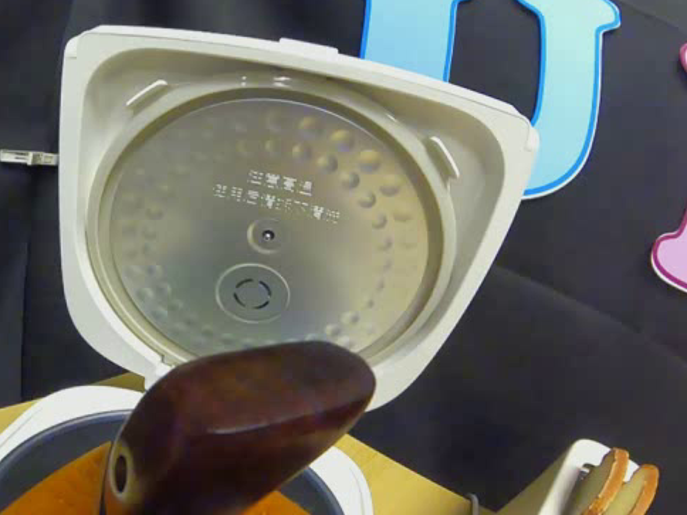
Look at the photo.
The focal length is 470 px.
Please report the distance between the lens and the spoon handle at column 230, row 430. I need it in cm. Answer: 6.1 centimetres
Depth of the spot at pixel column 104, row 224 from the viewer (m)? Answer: 0.224 metres
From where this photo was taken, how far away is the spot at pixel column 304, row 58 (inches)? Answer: 7.5 inches
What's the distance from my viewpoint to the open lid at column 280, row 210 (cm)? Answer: 24.0 centimetres
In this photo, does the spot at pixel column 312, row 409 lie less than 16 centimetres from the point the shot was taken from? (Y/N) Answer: Y
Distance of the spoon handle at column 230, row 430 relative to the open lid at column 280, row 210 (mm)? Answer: 188 millimetres
